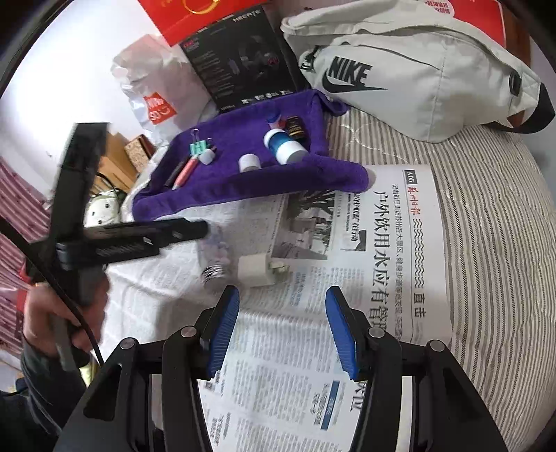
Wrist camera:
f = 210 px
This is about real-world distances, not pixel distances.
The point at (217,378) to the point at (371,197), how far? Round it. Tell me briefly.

Around 24 cm, point to point.

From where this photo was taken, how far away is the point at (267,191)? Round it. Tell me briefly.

Maybe 26 cm.

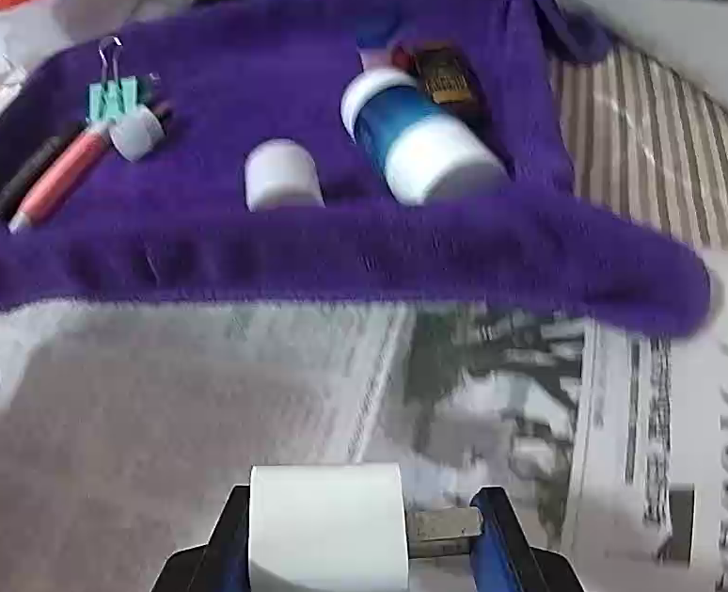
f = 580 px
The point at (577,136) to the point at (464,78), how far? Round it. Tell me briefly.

Around 6 cm, point to point.

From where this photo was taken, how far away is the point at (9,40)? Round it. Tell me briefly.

Maybe 40 cm.

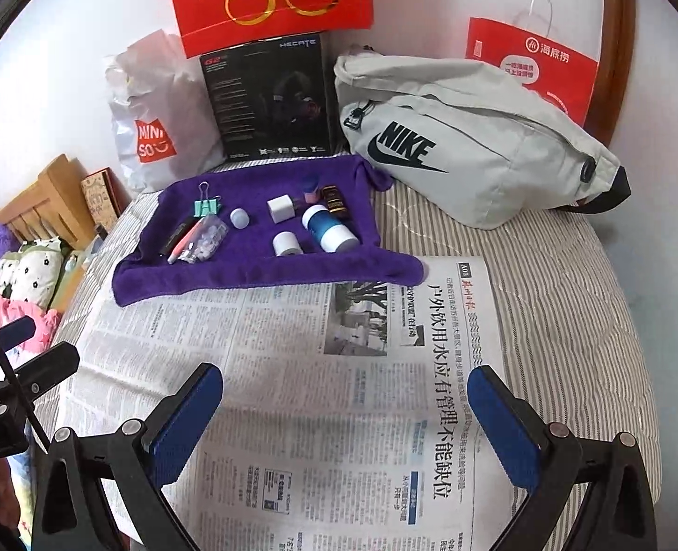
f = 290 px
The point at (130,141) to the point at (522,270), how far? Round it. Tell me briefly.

Around 68 cm, point to point.

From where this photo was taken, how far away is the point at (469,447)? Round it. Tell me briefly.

Maybe 19 cm.

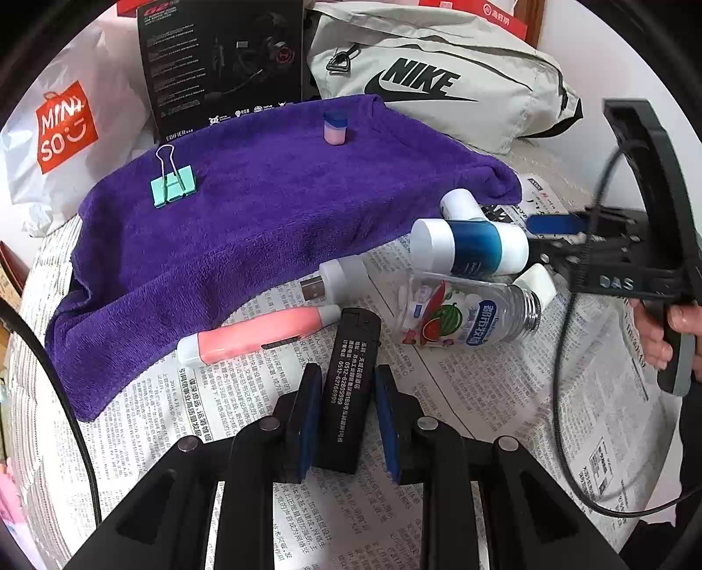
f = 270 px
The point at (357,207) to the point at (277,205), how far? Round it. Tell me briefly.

Around 8 cm, point to point.

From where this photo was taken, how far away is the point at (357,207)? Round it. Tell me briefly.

Maybe 14 cm.

